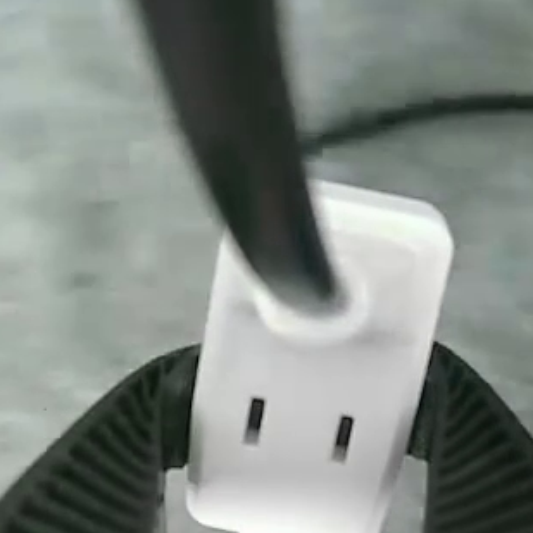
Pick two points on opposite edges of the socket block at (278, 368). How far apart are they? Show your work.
Actual size ≈ 3.3 cm
Edge pixels: (200, 352), (418, 399)
Size in the image = √((418 − 200)² + (399 − 352)²) = 223 px
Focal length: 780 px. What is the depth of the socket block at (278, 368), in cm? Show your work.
Distance from the camera = focal length × actual size ÷ size in the image = 780 × 3.3 ÷ 223 = 11.5 cm
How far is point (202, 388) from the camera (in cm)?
11.4
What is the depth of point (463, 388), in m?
0.117
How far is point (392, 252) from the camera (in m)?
0.113
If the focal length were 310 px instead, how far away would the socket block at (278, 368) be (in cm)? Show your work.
Distance from the camera = focal length × actual size ÷ size in the image = 310 × 3.3 ÷ 223 = 4.6 cm
